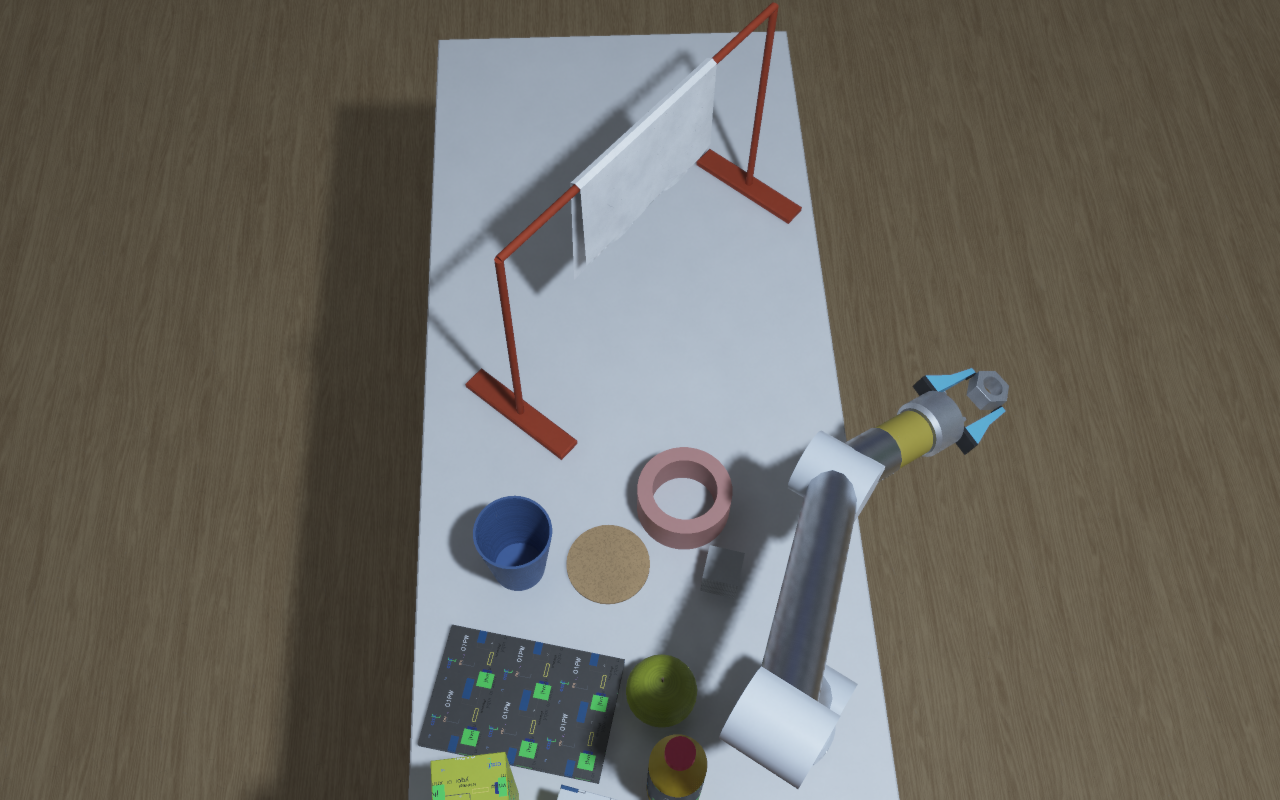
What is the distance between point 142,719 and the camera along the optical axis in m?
2.29

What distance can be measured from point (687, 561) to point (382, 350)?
1414 mm

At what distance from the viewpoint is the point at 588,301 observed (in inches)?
64.01

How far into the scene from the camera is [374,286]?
2771mm

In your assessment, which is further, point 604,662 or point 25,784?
point 25,784

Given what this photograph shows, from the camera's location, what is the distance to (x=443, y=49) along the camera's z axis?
6.036 ft

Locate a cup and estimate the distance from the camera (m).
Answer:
[514,541], 1.450 m

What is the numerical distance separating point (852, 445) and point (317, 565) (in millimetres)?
1496

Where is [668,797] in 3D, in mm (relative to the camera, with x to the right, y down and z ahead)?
(28, 396, 1234)

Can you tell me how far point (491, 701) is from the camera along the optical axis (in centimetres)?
135.8

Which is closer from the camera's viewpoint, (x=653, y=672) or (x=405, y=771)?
(x=653, y=672)

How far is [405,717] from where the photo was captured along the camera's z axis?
2.30 metres

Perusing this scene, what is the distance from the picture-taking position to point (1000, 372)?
8.816 feet

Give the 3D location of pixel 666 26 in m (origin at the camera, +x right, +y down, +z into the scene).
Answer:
(0.068, -0.957, 3.174)

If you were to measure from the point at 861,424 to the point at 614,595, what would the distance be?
1306 mm

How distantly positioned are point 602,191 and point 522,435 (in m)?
0.35

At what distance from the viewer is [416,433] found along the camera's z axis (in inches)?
102.07
